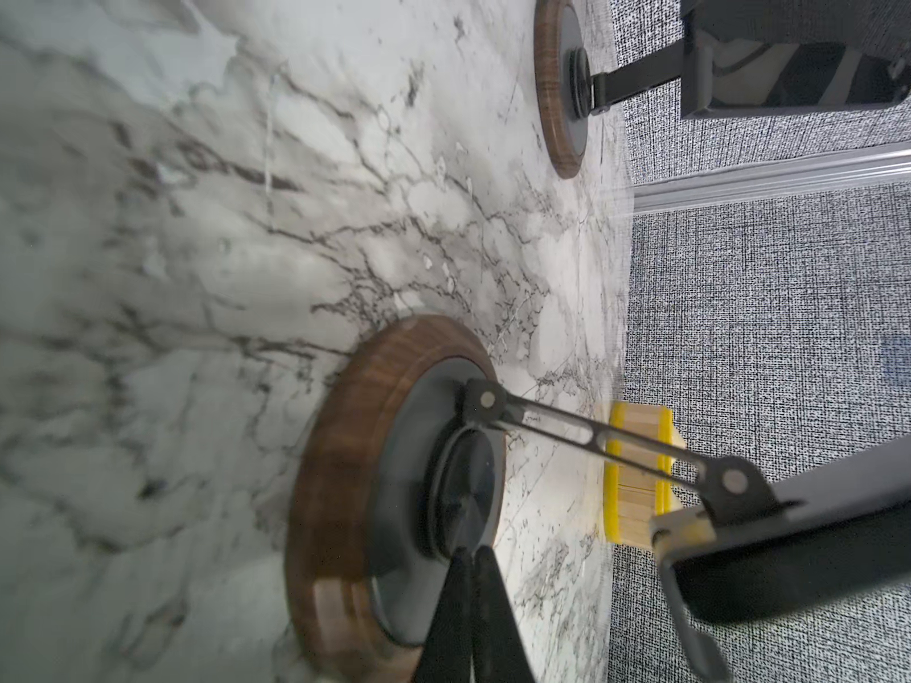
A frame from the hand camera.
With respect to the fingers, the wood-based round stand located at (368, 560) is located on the left.
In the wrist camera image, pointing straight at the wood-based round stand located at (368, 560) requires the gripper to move up.
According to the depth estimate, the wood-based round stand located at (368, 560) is 0.08 m from the camera.
